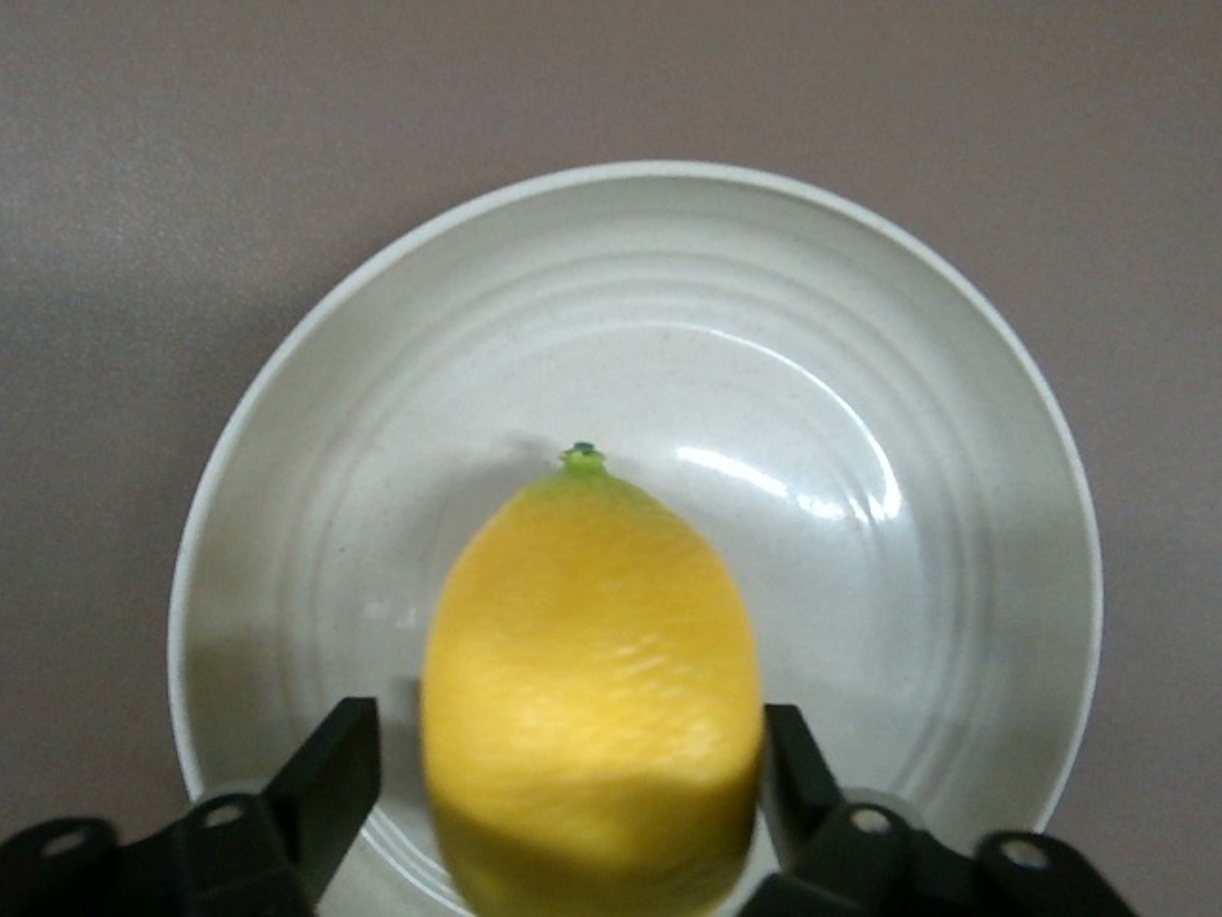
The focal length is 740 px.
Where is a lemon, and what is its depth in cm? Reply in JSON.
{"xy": [592, 705], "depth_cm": 11.1}
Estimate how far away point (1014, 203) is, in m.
0.185
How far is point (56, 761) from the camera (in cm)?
15.9
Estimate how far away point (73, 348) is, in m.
0.152
